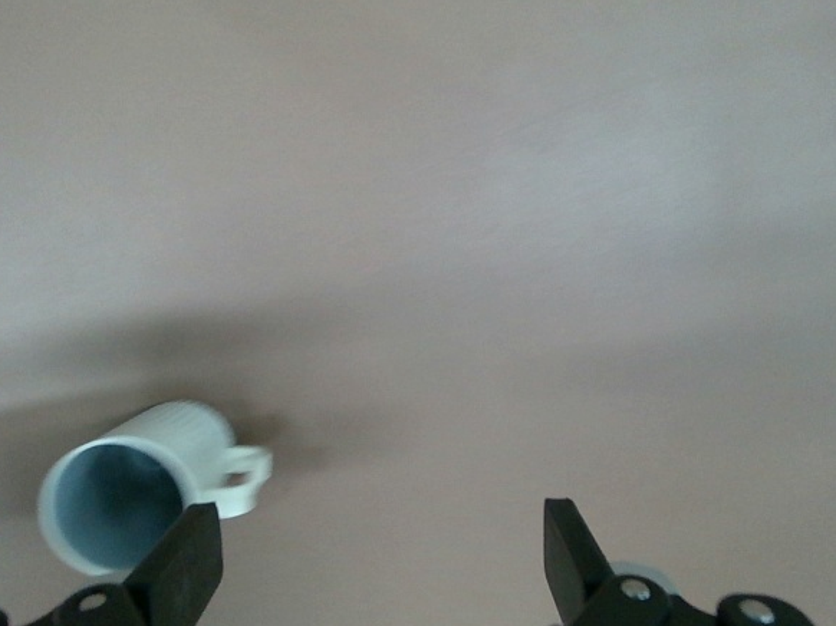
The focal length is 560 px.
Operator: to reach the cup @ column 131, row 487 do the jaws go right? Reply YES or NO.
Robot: NO
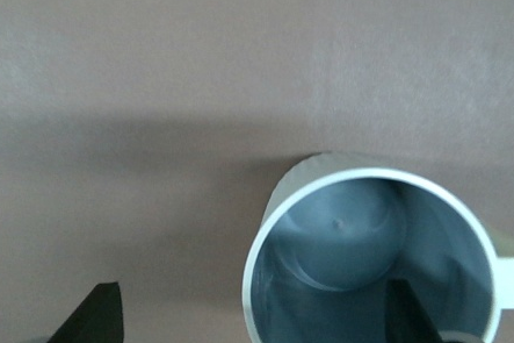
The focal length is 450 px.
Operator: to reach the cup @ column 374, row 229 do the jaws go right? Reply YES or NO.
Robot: YES
